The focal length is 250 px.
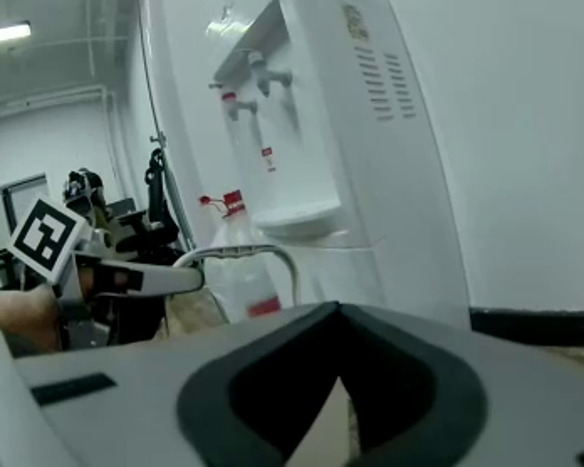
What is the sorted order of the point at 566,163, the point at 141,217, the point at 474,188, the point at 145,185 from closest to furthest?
the point at 566,163 → the point at 474,188 → the point at 141,217 → the point at 145,185

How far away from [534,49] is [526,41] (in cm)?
1.9

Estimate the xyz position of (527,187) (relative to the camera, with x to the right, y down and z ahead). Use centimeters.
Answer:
(38.6, -6.1, 30.3)

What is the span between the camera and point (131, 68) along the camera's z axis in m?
2.575

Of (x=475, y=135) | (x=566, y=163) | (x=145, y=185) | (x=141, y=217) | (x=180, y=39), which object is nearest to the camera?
(x=566, y=163)

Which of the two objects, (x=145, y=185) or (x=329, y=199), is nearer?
(x=329, y=199)

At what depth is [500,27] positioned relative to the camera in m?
0.224

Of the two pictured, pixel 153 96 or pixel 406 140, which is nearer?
pixel 406 140

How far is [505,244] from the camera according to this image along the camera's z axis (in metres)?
0.372

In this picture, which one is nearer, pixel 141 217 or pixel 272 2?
pixel 272 2

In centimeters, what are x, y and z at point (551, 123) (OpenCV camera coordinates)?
(38.7, -15.2, 23.3)

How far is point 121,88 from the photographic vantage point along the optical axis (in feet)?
11.230

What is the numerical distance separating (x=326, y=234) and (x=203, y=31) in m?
1.025

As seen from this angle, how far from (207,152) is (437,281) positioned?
32.74 inches

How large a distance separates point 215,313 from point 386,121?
1.204 meters

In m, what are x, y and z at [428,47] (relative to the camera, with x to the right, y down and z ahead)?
(0.234, -0.329, 0.330)

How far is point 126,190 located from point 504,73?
4.831 meters

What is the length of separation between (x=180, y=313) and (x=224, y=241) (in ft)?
3.346

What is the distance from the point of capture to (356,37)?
0.290m

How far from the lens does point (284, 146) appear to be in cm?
38.9

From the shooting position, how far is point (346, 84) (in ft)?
0.925

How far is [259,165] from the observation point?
1.524 ft

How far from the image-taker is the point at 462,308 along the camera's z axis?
0.460 meters
